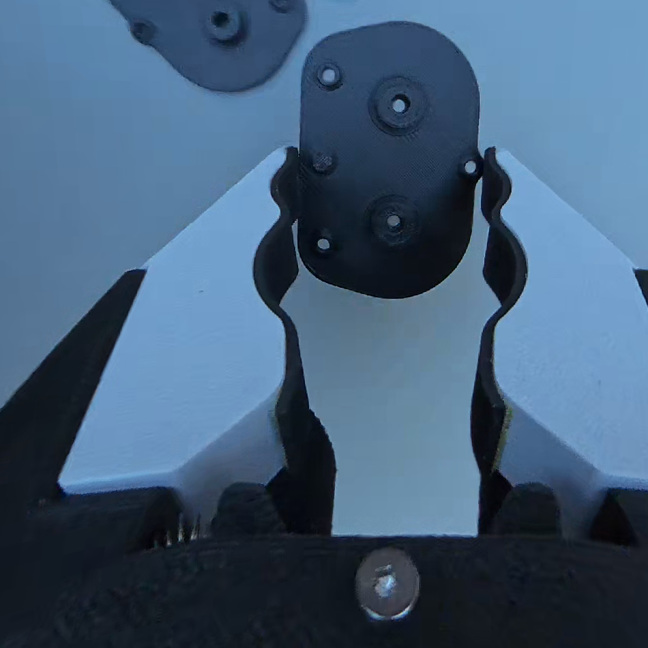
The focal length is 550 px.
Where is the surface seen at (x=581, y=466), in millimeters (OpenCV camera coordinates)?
(30, 16, 66)

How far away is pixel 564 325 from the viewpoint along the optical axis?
0.263 feet

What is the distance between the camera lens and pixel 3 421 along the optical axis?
0.258 feet

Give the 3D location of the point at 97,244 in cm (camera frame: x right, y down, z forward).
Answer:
(-7.2, -2.9, 18.9)

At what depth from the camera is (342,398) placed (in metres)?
0.21

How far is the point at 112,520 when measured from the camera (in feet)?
0.23

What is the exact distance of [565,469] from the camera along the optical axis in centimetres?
6.7

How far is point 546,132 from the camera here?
0.573 feet

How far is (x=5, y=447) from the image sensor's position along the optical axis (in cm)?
7.6

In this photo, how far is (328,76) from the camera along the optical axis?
0.13 metres

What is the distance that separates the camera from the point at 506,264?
9.7cm

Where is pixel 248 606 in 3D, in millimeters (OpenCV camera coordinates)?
(-6, 24, 57)

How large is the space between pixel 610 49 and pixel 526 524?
173mm
